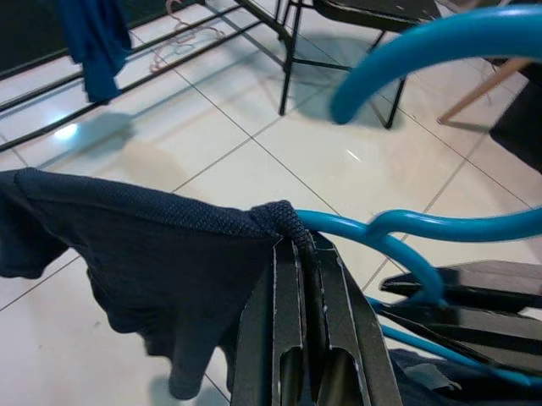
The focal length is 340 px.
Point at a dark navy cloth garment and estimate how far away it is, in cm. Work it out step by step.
Pixel: (95, 29)
Edge pixels: (70, 54), (130, 38)
Span in pixels = sqrt((130 - 70)^2 + (54 - 38)^2) = 62 px
True span: about 12.7 cm
Depth = focal length * true span / span in pixels = 340 * 12.7 / 62 = 69.6 cm
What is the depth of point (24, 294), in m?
0.74
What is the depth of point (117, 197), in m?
0.12
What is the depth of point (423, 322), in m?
0.12
